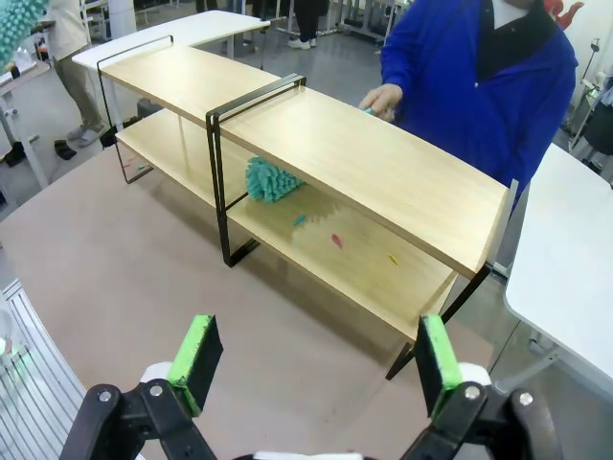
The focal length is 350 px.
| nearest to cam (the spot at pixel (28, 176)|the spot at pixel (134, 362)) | the spot at pixel (134, 362) |
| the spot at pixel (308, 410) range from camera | 21.5 inches |
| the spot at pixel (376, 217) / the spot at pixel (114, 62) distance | 26.5 inches |
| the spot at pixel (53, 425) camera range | 17.7 inches |
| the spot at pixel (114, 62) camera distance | 24.6 inches |
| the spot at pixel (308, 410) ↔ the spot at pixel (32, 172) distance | 102.0 inches |
